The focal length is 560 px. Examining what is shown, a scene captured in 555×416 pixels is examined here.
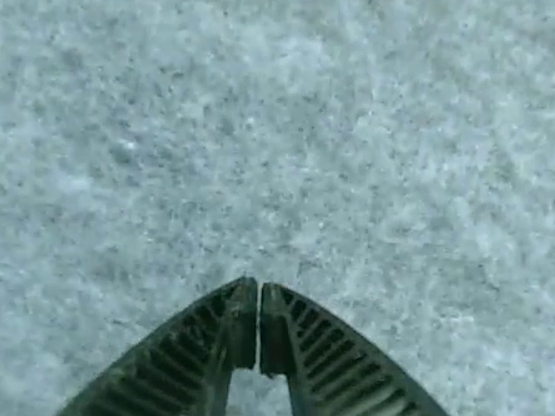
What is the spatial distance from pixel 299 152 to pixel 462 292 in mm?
53

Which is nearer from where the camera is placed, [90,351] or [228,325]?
[228,325]

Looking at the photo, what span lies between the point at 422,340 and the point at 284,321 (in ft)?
0.145

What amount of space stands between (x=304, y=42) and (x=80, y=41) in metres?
0.058

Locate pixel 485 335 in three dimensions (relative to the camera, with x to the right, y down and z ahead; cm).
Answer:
(5.1, 3.1, 13.7)

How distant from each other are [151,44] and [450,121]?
0.262ft

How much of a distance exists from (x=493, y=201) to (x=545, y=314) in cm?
3.0

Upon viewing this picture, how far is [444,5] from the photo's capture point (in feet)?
0.481

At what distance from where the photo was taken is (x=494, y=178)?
0.462ft

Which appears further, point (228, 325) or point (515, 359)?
point (515, 359)

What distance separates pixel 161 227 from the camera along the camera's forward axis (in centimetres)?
14.0

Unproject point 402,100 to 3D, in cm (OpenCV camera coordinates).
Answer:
(3.2, -2.8, 14.3)

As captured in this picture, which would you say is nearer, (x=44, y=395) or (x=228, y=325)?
(x=228, y=325)

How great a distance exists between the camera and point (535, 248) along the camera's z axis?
0.456ft

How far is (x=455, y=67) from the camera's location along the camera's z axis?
14.4 centimetres

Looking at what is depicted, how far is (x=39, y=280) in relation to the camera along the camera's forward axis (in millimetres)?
139

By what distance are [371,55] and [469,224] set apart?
0.051 metres

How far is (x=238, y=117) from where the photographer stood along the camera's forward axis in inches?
5.64

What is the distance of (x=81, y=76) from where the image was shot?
0.475ft

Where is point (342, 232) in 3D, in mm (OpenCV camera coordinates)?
(16, 6, 140)

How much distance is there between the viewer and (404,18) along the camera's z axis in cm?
14.6
